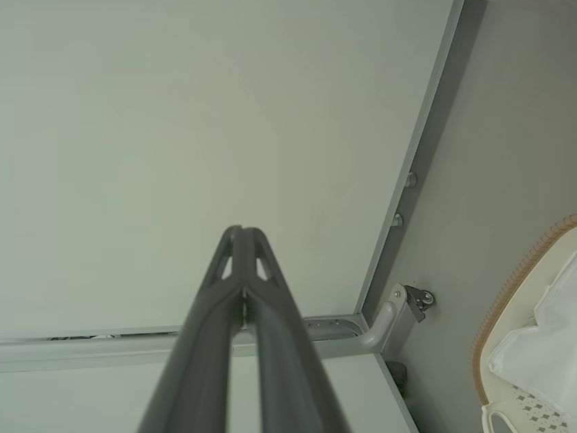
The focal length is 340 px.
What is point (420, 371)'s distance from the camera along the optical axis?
0.842 metres

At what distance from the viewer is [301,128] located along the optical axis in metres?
0.648

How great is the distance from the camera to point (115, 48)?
0.493m

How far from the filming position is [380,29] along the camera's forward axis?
0.581 m

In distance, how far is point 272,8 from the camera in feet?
1.724

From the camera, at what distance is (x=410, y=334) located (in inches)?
34.34

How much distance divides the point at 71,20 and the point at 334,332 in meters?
0.918

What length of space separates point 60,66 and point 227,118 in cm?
29.0

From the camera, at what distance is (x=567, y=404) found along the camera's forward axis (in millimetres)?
442

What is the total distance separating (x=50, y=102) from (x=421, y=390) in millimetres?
980

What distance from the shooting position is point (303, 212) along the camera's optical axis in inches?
29.83

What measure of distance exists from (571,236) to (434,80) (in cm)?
39.1

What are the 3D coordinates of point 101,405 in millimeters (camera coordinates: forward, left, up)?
(637, 381, -391)

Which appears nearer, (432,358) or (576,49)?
(576,49)

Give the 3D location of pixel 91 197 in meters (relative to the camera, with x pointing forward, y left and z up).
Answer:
(0.606, 0.386, 0.038)

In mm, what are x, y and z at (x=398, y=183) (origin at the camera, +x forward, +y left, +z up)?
(769, -233, 72)

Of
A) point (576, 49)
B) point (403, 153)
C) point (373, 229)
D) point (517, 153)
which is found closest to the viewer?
point (576, 49)

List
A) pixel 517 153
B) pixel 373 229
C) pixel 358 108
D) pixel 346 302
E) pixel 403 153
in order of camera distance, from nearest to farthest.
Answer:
pixel 517 153 < pixel 358 108 < pixel 403 153 < pixel 373 229 < pixel 346 302

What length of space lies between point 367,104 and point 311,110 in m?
0.104

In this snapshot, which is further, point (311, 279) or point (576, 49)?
point (311, 279)

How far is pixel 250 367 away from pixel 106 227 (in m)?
0.458

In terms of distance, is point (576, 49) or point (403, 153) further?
point (403, 153)

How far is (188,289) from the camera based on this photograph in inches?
31.24
